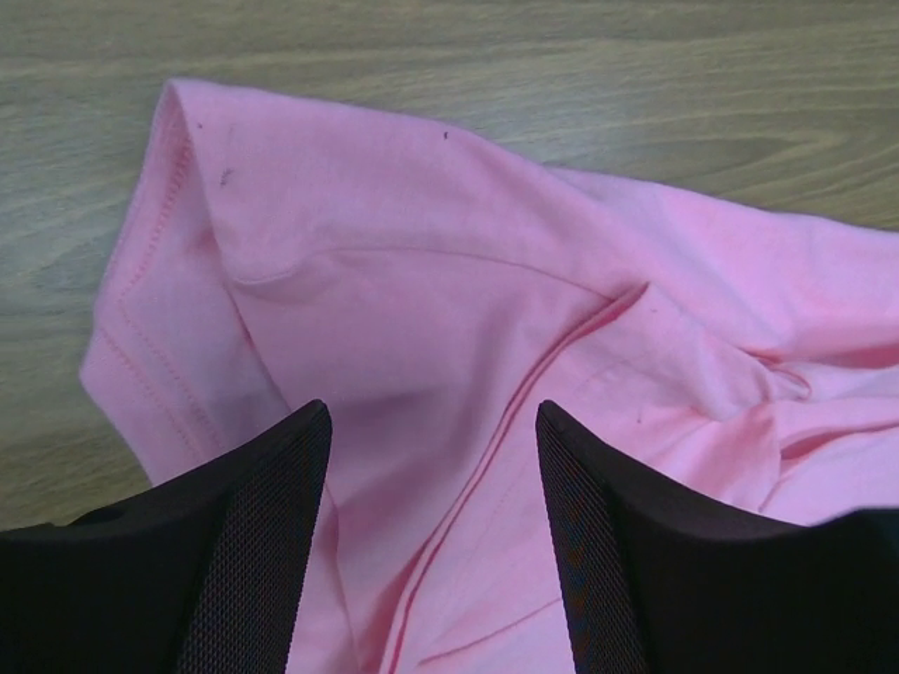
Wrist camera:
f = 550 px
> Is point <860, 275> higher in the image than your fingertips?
Yes.
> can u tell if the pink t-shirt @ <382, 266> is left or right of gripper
Left.
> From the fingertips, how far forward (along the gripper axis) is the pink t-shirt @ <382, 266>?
About 1.5 inches.
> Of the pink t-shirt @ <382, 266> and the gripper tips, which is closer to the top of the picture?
The pink t-shirt @ <382, 266>.
